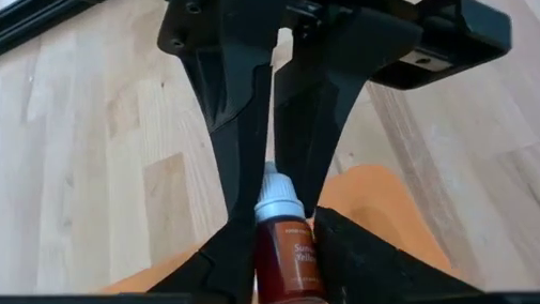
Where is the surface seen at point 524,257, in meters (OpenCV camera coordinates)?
(0.164, 0.068, 0.231)

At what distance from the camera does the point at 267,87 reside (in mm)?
104

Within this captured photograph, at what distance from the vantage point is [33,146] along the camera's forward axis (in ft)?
1.37

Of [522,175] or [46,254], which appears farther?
[46,254]

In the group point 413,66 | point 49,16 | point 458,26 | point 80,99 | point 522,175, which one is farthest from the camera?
point 49,16

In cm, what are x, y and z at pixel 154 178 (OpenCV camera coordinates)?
(-11.7, 2.6, 34.2)

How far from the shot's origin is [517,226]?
0.24m

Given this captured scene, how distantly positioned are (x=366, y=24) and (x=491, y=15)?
57 mm

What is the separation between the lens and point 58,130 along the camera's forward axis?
1.354 ft

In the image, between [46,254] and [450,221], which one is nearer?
[450,221]

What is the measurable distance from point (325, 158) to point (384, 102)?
0.21 meters

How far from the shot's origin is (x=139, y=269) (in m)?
0.31

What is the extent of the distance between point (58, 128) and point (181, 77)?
177 mm

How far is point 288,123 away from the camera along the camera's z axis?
12.3 centimetres

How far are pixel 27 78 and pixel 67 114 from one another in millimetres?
121

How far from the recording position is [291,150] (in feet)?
0.39

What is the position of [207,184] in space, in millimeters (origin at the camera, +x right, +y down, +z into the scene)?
(-58, 30, 321)

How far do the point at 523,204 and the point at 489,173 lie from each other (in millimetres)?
28

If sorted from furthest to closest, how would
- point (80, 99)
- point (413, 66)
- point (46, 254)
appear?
point (80, 99), point (46, 254), point (413, 66)

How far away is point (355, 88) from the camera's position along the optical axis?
11.6 cm

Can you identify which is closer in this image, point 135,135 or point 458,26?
point 458,26

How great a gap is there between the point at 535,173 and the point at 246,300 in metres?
0.25

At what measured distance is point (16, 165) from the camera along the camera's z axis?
41.4cm
